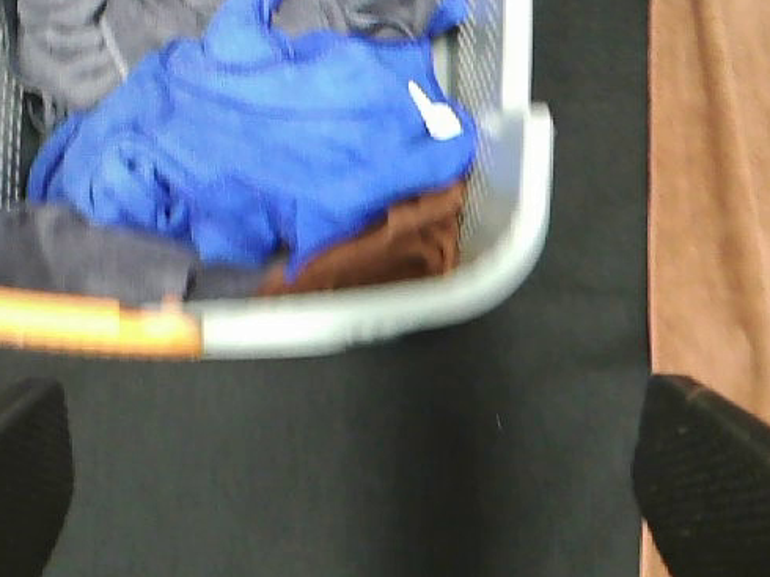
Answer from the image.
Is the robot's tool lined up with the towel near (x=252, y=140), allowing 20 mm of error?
No
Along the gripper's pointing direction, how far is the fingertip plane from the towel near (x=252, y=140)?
About 266 mm
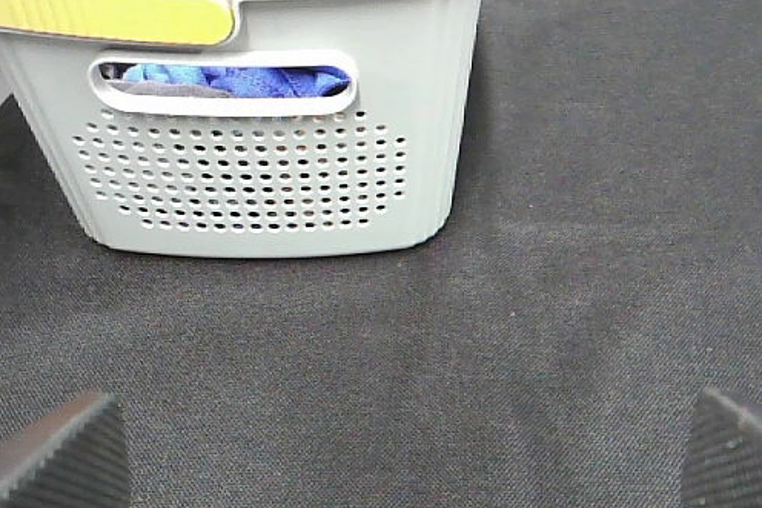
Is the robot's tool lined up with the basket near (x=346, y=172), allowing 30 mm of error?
No
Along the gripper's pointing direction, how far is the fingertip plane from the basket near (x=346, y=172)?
About 300 mm
